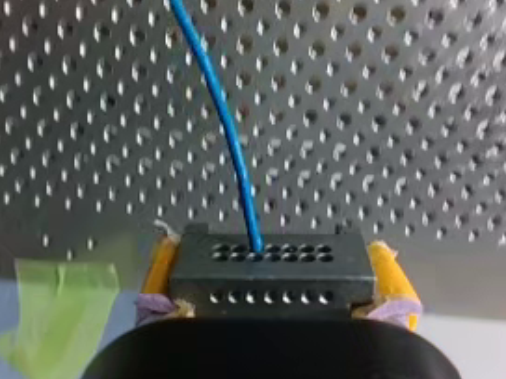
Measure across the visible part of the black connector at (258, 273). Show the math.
Actual size: about 4.0 cm
Edges: (172, 269), (375, 279)
Size in the image = sqrt((375 - 172)^2 + (279 - 269)^2) = 203 px
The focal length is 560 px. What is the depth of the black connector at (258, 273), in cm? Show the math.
Depth = focal length * actual size / size in the image = 560 * 4.0 / 203 = 11.0 cm
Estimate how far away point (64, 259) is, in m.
0.38
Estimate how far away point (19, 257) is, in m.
0.38
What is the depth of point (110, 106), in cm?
33.5
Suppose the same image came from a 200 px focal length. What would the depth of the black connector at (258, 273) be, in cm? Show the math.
Depth = focal length * actual size / size in the image = 200 * 4.0 / 203 = 3.9 cm
